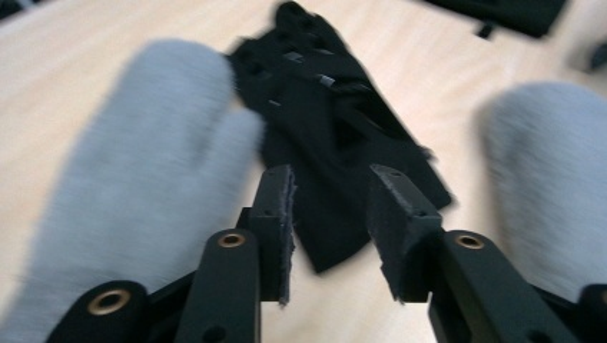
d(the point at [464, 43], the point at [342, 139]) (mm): 159
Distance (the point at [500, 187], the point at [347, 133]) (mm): 101
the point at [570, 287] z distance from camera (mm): 145
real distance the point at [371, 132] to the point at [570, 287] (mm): 125
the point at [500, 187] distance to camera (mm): 193
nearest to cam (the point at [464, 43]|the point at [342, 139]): point at [342, 139]
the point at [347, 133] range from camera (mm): 196
